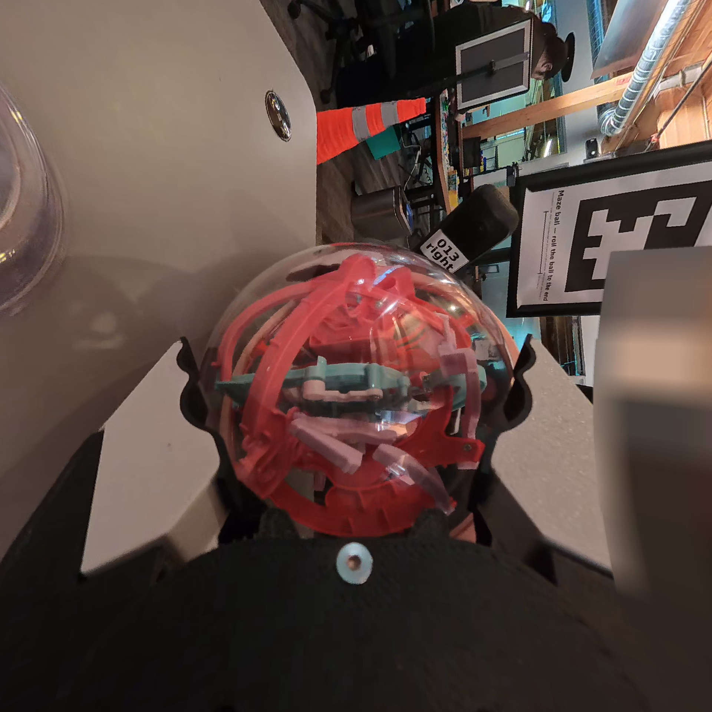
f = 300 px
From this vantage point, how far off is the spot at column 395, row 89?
1.831 m
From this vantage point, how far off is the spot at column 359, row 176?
2.467 m
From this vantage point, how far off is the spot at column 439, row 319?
0.121 m
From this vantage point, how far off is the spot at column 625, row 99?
3.640 m
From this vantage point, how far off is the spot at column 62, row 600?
0.048 m
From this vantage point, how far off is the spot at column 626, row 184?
0.418 m
